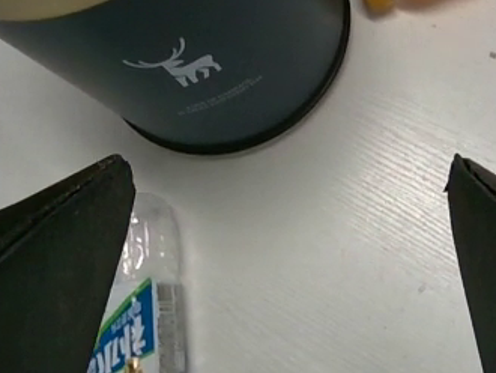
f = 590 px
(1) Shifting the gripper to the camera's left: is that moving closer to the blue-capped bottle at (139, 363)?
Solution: yes
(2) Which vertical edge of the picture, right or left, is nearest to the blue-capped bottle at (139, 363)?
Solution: left
